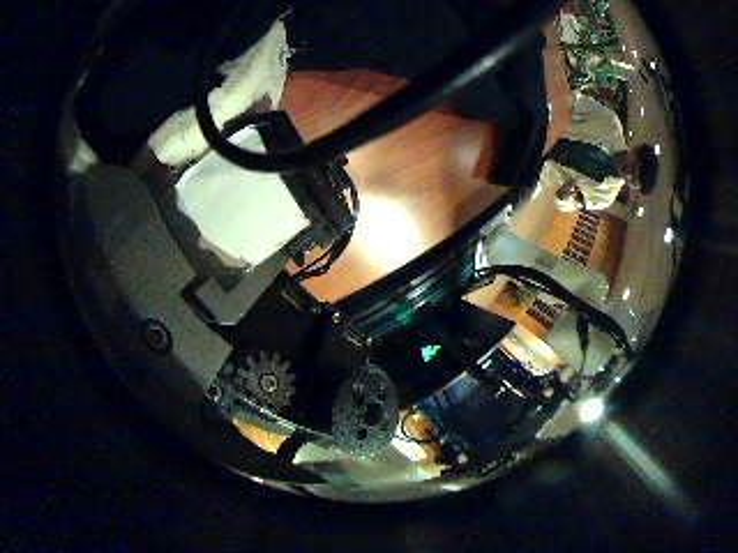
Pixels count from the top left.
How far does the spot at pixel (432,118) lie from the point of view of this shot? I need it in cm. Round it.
13 cm
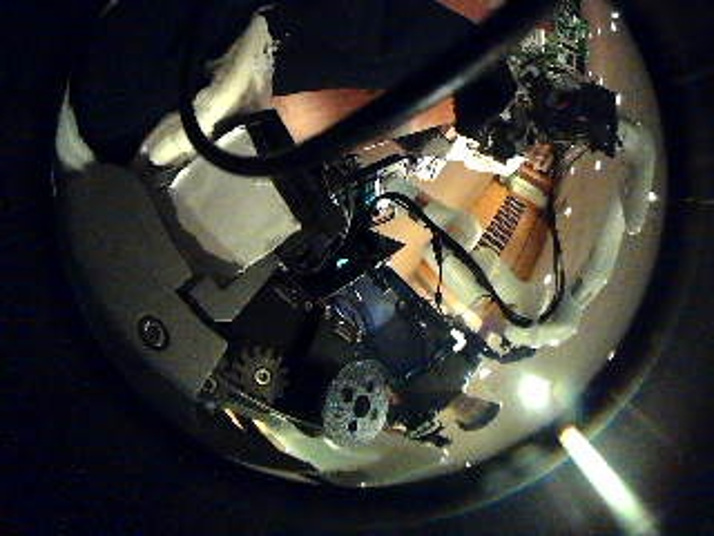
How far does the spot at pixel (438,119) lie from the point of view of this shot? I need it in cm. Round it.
47 cm
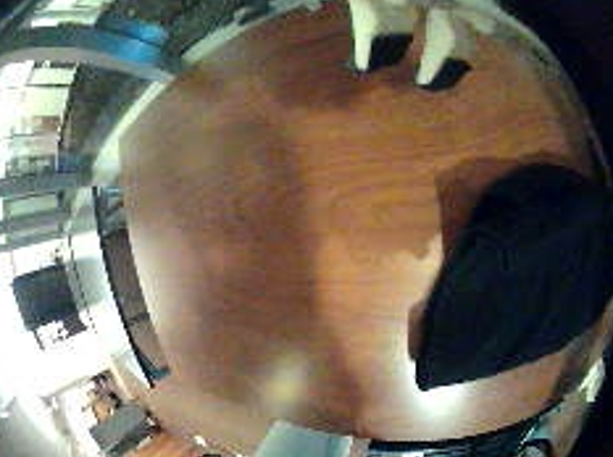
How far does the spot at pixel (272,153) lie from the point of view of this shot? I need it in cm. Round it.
20 cm
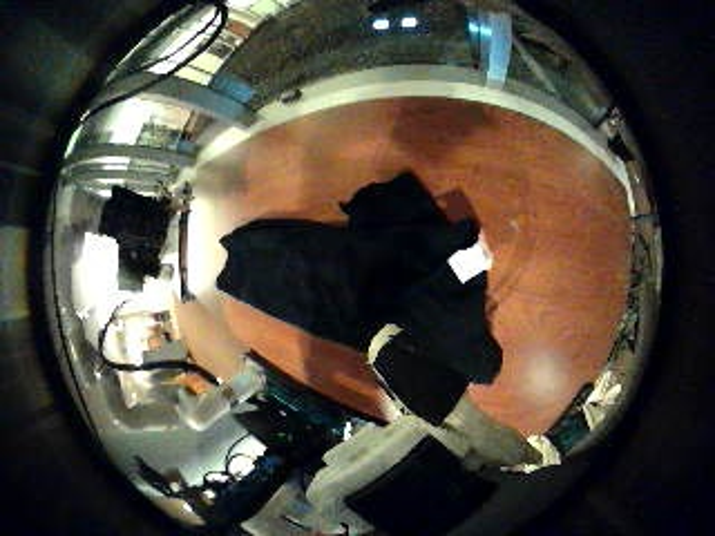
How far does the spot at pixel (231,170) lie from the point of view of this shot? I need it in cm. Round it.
41 cm
